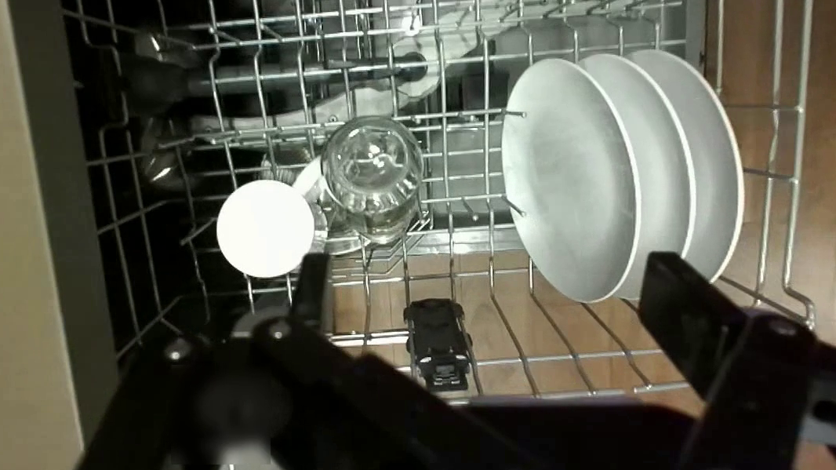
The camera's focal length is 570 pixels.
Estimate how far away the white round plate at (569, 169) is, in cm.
45.9
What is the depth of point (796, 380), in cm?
9.2
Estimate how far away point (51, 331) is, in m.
0.26
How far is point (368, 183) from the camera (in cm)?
42.0
